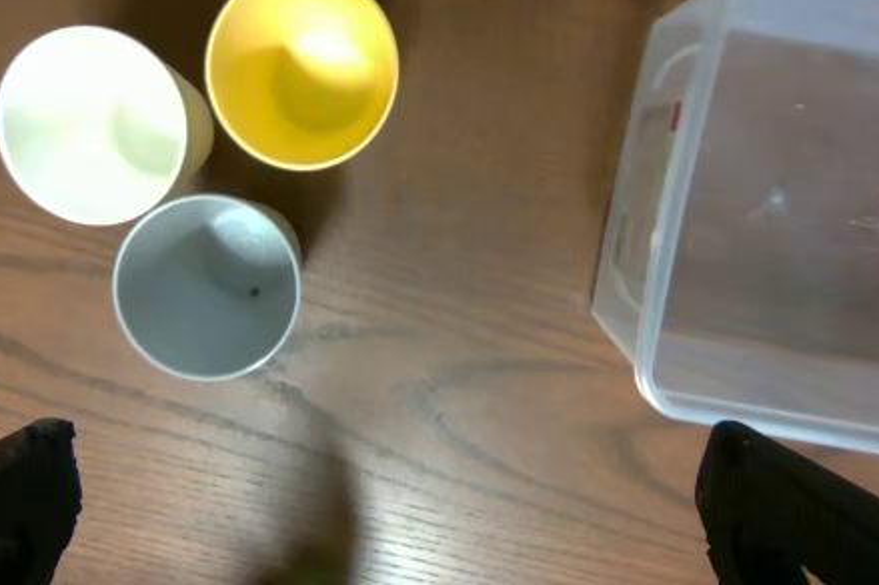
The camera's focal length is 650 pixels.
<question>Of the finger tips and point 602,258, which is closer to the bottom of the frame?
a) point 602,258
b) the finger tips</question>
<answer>b)</answer>
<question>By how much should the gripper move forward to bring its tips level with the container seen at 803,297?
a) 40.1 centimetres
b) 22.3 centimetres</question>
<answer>b)</answer>
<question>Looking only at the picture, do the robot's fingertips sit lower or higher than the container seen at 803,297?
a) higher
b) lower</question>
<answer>b)</answer>
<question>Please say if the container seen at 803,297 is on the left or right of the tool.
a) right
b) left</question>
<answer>a)</answer>
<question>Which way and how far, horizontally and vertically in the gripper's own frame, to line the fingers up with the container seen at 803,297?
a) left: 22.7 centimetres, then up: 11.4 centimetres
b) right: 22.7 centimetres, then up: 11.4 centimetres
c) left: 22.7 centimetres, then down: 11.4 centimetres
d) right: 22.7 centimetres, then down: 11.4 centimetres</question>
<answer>d)</answer>
